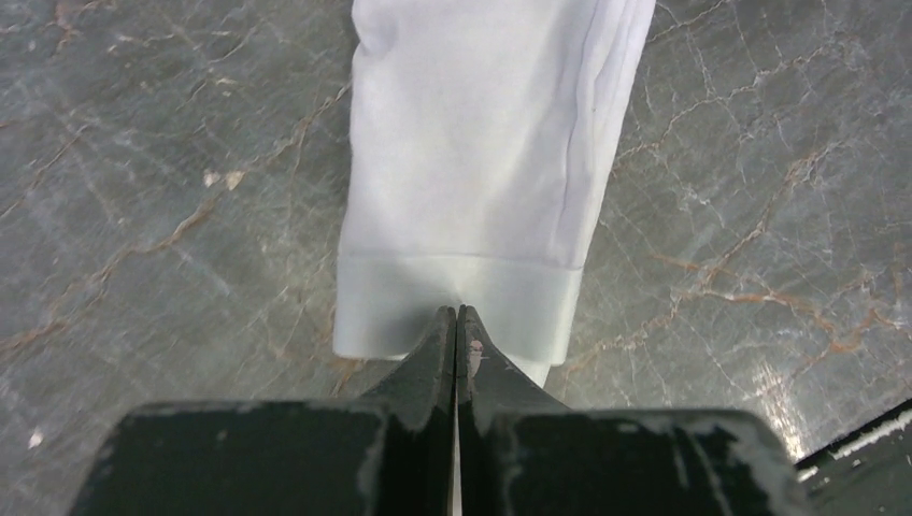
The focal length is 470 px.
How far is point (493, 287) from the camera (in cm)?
15.7
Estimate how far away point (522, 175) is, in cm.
15.3
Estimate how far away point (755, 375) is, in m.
0.194
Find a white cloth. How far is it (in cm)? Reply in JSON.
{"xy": [492, 80], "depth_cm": 14.8}
